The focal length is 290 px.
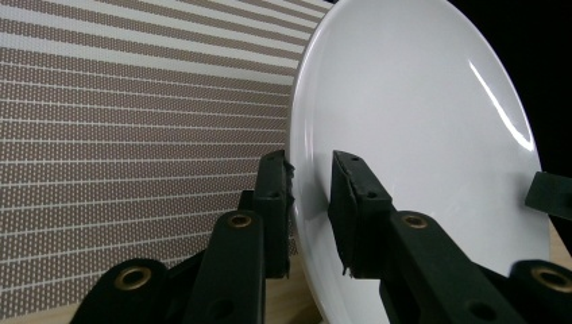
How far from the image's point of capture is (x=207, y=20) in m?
0.26

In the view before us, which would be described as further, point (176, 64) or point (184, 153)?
point (176, 64)

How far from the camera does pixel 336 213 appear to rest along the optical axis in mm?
93

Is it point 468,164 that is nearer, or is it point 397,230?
point 397,230

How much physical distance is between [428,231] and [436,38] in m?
0.17

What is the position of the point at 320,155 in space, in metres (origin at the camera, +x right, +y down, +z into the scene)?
(0.014, -0.003, 0.121)

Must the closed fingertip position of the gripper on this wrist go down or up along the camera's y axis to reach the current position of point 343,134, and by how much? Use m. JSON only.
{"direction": "up", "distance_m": 0.021}

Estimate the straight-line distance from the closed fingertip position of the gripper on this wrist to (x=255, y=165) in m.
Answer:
0.12

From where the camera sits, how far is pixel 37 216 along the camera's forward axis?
5.89 inches

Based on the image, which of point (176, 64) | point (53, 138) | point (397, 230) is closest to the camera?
point (397, 230)

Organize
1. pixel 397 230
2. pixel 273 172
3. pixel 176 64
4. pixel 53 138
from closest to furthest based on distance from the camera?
pixel 397 230 < pixel 273 172 < pixel 53 138 < pixel 176 64

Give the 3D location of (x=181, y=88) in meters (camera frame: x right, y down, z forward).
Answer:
(-0.079, -0.056, 0.221)

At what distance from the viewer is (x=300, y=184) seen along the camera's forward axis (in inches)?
3.85

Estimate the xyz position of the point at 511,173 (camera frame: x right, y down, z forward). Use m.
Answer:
(0.154, 0.008, 0.198)

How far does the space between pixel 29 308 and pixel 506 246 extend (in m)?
0.26

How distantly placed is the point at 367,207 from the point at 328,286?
1.29 inches

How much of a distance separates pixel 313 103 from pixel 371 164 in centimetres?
5.9

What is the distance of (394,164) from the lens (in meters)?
0.17

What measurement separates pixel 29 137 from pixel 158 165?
6.8 centimetres

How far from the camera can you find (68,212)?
156 millimetres

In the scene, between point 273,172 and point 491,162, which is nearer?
point 273,172

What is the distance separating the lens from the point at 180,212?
0.18 m

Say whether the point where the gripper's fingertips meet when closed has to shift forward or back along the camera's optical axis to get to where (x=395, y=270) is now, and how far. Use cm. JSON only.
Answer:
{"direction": "back", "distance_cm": 4.4}

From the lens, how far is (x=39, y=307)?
0.449 ft

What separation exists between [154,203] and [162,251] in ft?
0.10

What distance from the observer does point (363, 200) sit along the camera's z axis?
0.244 feet

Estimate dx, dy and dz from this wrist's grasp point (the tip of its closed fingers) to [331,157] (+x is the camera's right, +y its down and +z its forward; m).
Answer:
(0.011, -0.010, 0.017)
